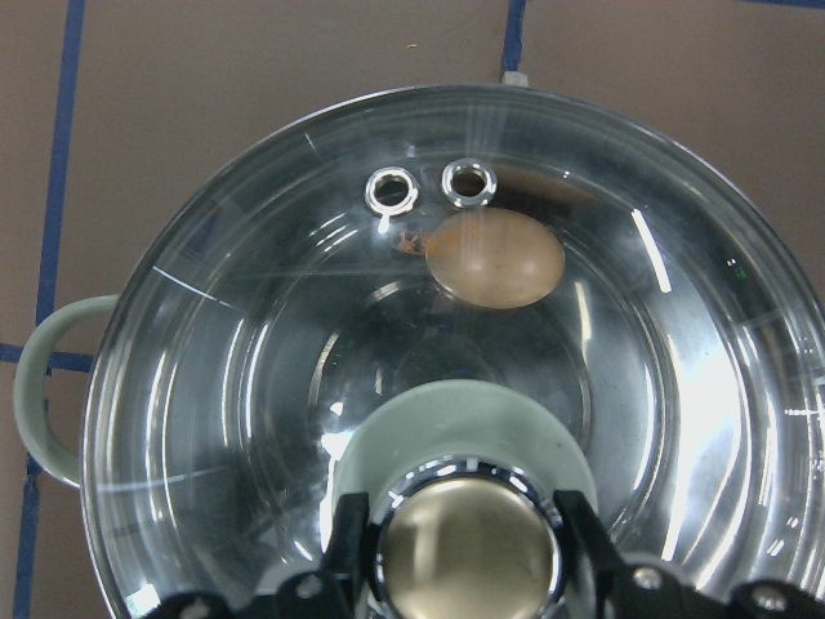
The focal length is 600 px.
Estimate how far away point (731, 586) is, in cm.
20.0
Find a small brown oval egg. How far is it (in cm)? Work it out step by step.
Position in the image: (494, 257)
Edges: (426, 258), (563, 258)
Size in pixels = 563 - 426 = 137 px
Physical size ~ 5.7 cm
Depth = focal length * physical size / size in pixels = 600 * 5.7 / 137 = 25.0 cm
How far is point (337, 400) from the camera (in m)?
0.280
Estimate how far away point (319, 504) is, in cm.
26.9
